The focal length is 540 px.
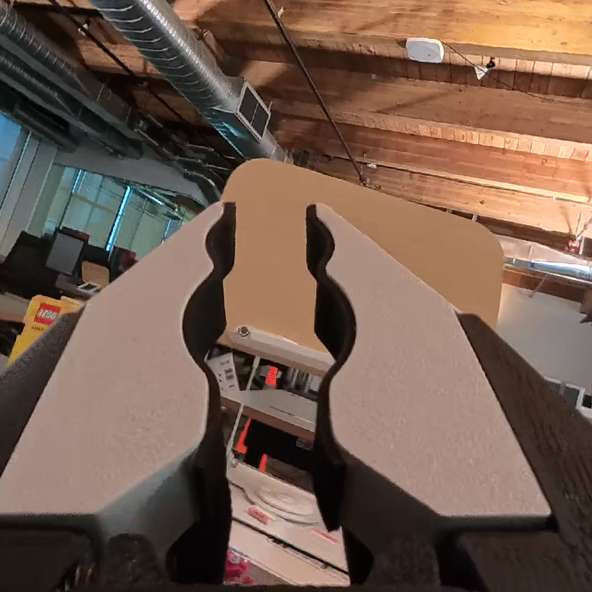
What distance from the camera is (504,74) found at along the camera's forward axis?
14.443ft

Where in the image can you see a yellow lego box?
[50,316]

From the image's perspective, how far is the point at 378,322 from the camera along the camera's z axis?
0.309 ft

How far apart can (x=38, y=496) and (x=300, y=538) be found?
49.4 cm

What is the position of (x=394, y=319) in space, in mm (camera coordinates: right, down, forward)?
(17, 4, 95)

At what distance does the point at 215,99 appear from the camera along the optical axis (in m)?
4.509

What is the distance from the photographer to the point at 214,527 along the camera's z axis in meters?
0.379

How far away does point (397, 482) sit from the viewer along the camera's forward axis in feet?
0.228

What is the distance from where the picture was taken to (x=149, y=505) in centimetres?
6.9

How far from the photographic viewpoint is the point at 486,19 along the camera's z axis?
136.43 inches

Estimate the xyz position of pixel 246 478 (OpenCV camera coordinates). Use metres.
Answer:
(-0.059, 0.204, 0.630)

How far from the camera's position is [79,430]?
75mm
